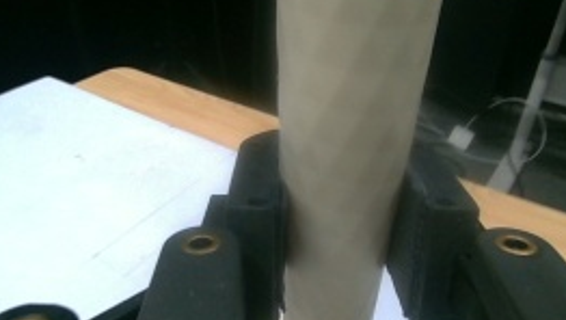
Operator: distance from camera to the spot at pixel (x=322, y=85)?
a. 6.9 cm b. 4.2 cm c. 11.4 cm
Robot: a
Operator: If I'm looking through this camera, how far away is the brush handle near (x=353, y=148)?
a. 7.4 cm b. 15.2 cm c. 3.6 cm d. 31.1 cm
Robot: a
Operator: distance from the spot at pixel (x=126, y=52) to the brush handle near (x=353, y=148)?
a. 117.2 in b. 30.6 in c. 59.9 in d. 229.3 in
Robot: c
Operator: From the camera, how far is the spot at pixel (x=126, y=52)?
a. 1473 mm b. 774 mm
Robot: a
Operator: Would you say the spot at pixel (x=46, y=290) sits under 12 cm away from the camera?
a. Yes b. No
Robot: b
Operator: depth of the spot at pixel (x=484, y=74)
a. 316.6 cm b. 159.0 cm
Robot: b
